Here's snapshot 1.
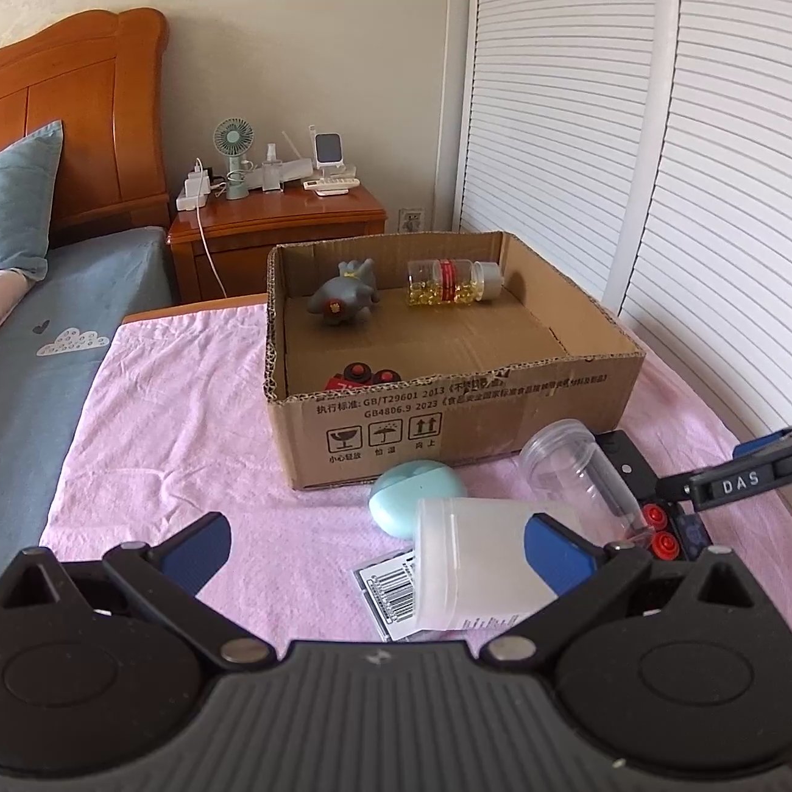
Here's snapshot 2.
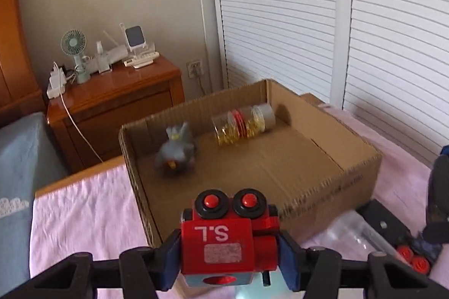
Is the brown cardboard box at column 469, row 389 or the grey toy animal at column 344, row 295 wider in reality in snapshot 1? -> brown cardboard box
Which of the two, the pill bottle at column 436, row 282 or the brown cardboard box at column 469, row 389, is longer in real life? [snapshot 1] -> brown cardboard box
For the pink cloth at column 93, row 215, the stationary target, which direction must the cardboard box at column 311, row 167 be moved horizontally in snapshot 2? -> left
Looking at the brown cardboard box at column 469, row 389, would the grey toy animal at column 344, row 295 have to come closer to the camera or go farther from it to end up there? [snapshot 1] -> closer
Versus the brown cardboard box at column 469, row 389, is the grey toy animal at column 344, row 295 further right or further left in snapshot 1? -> left
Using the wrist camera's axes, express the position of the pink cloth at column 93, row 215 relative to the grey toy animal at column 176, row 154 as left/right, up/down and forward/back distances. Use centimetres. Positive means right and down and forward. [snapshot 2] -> -11.9, +8.2, +0.2
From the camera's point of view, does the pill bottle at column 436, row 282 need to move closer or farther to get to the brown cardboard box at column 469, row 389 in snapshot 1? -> closer
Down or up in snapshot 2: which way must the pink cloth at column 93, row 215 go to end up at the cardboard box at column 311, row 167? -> up
